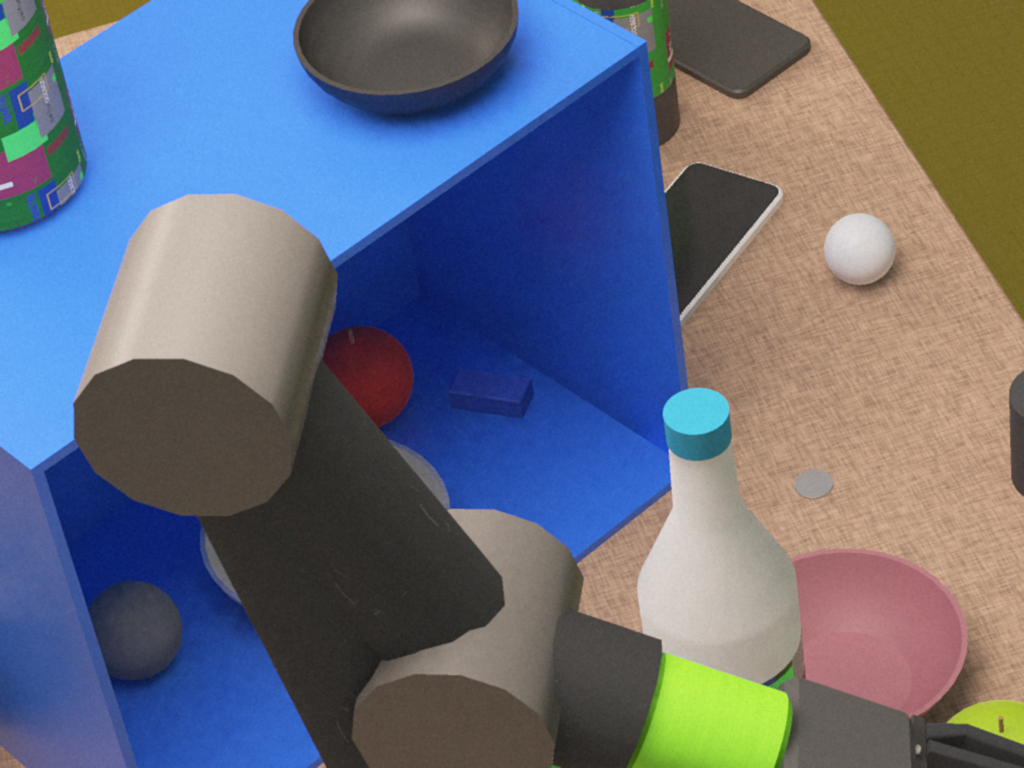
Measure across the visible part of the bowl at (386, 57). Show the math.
Real size ≈ 10.6 cm
Endpoints: (297, 57), (506, 57)
Apparent size = 506 - 297 = 209 px
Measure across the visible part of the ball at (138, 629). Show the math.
Real size ≈ 5.3 cm
Endpoints: (123, 581), (153, 674)
Apparent size = sqrt((153 - 123)^2 + (674 - 581)^2) = 98 px
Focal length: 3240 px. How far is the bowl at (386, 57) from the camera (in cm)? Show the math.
Distance = focal length * real size / apparent size = 3240 * 10.6 / 209 = 164.3 cm
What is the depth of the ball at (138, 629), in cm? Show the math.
Distance = focal length * real size / apparent size = 3240 * 5.3 / 98 = 175.2 cm
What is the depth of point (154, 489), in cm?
116.4
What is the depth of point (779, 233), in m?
2.002
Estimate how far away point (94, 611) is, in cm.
176.5
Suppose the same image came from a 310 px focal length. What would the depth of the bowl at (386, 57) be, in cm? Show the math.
Distance = focal length * real size / apparent size = 310 * 10.6 / 209 = 15.7 cm
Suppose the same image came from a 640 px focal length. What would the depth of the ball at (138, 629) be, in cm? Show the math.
Distance = focal length * real size / apparent size = 640 * 5.3 / 98 = 34.6 cm
